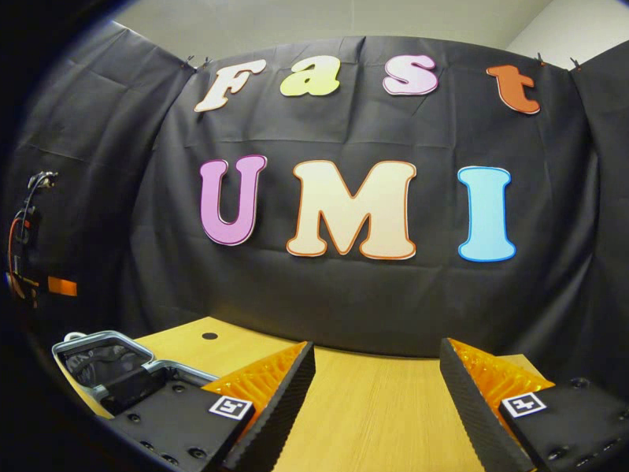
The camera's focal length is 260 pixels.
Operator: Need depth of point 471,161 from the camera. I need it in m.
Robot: 0.610 metres, roughly.
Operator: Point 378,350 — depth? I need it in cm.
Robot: Somewhere near 68.5 centimetres.
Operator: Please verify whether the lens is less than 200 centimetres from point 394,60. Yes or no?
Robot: yes
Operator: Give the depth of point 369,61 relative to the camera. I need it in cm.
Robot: Estimated at 73.6 centimetres.
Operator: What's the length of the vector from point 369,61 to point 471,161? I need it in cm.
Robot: That's roughly 58.9 centimetres.
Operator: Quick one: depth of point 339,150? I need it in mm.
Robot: About 729 millimetres from the camera.
